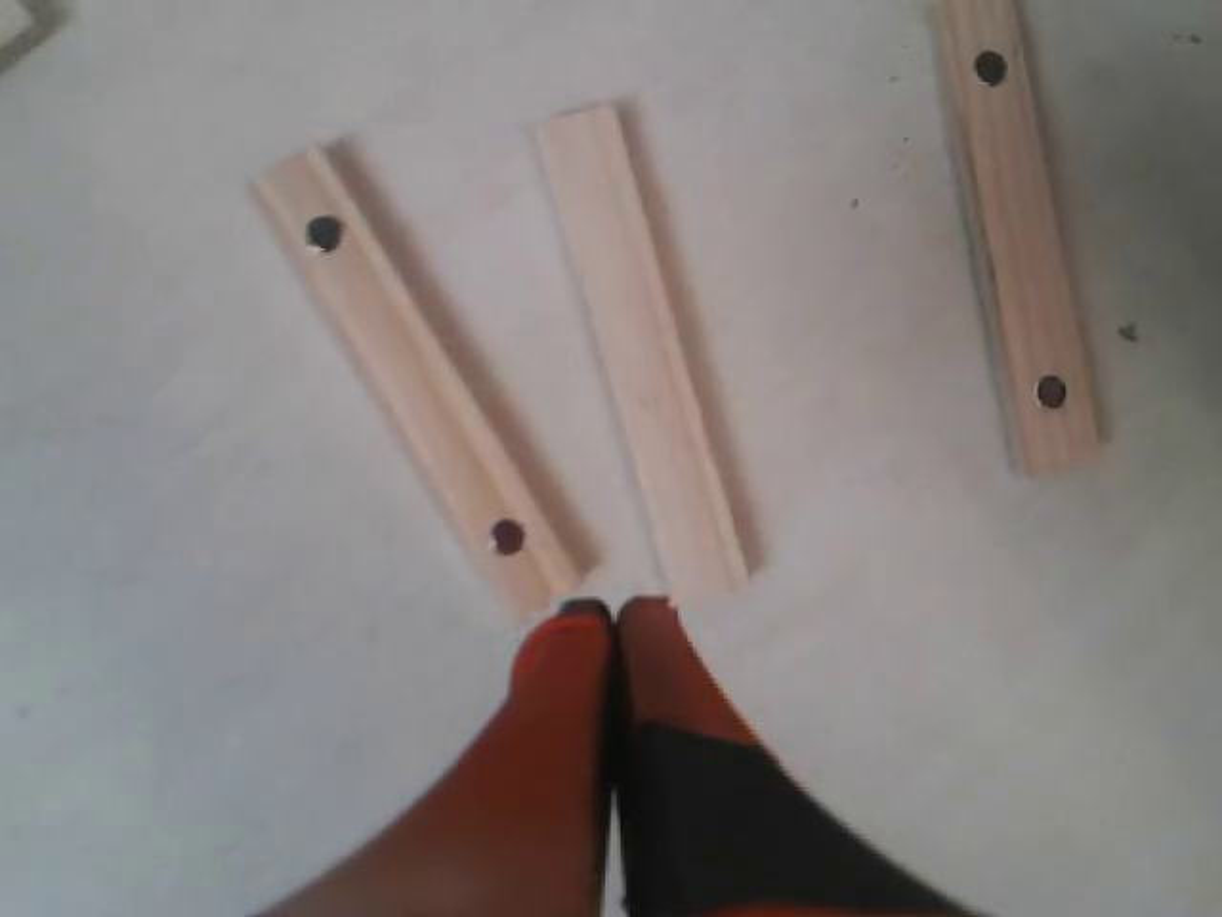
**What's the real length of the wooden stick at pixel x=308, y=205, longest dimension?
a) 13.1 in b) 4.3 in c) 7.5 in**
b

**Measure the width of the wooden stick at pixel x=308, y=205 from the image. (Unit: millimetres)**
17 mm

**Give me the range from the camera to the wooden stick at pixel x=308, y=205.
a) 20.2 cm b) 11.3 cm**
a

